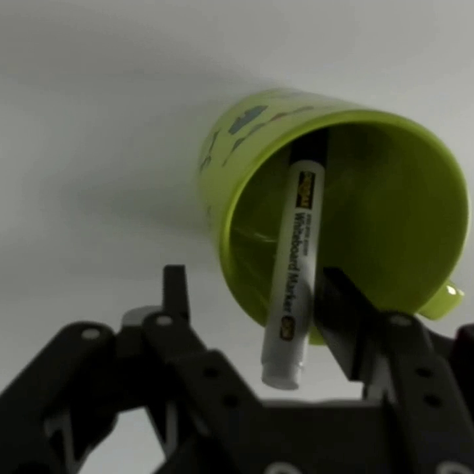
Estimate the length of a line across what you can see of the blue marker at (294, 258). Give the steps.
True span ≈ 1.4 cm
Edge pixels: (276, 256), (316, 262)
Apparent span = √((316 − 276)² + (262 − 256)²) = 40 px
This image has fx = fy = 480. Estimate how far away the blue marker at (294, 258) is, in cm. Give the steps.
Distance = focal length × true span / apparent span = 480 × 1.4 / 40 = 16.8 cm
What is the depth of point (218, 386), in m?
0.093
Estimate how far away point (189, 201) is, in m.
0.255
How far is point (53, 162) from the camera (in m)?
0.244
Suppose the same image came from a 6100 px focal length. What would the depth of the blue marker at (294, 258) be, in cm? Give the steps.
Distance = focal length × true span / apparent span = 6100 × 1.4 / 40 = 213.5 cm
